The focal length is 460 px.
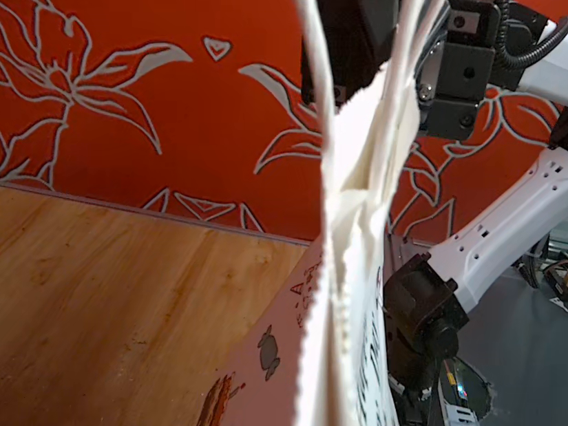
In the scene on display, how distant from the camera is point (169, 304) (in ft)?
2.044

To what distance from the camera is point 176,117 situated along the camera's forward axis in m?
0.791

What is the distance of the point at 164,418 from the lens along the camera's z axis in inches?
19.33

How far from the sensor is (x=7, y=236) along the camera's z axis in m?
0.691

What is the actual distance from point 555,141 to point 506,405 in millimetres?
305

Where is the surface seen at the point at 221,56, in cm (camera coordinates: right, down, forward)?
(-9.3, -23.1, 73.0)

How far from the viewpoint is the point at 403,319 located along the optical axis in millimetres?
494

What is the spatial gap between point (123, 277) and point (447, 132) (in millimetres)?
544

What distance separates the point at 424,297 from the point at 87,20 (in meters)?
0.626

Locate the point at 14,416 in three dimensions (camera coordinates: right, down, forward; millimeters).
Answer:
(-249, 178, 478)

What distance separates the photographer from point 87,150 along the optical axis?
844mm

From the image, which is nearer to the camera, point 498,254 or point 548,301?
point 498,254

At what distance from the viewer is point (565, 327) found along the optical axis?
0.683m

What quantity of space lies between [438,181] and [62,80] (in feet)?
2.105

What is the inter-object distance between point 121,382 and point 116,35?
486mm

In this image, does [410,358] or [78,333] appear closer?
[410,358]

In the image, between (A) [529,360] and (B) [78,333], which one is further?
(A) [529,360]

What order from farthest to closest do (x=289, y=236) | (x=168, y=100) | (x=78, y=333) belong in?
(x=289, y=236), (x=168, y=100), (x=78, y=333)

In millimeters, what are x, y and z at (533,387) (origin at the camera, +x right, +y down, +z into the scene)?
(327, 212, 578)

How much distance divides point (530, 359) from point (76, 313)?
0.595 metres

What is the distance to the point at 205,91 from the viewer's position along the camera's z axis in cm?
76.2

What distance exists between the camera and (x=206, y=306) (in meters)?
0.627

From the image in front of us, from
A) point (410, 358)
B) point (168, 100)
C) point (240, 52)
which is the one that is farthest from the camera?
point (168, 100)
